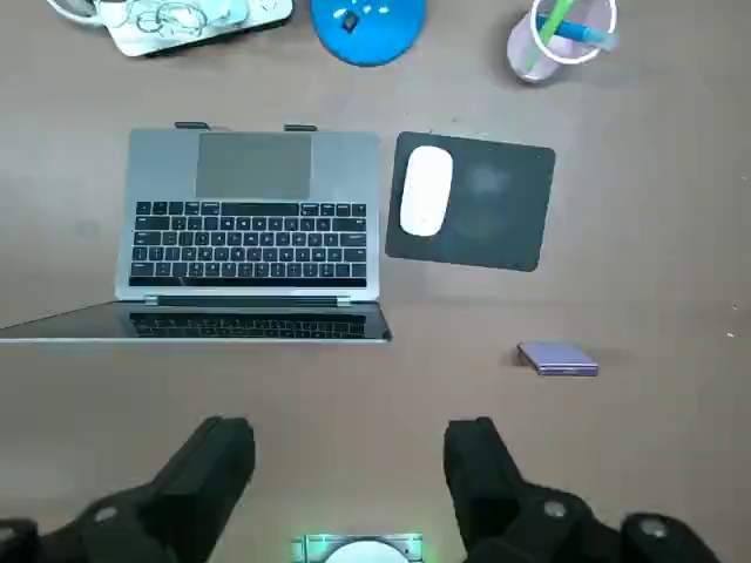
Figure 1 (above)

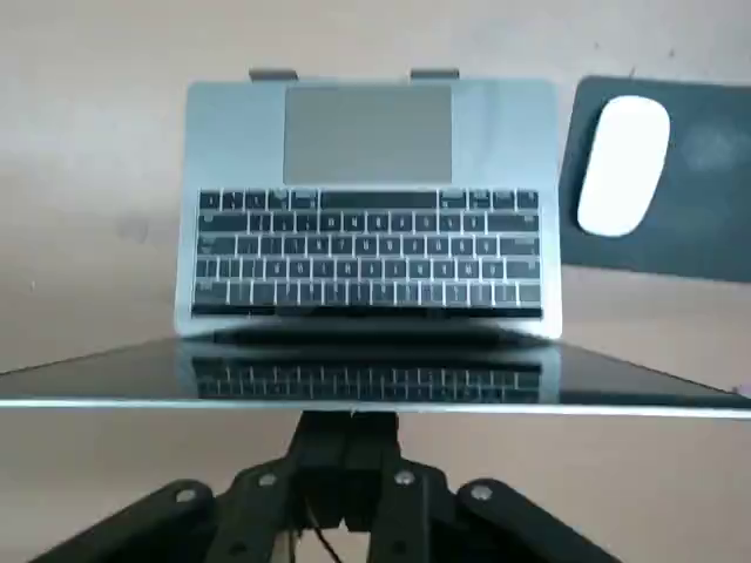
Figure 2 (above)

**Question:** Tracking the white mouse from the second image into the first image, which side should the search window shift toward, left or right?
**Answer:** Left.

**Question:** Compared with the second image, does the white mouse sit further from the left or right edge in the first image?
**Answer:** Right.

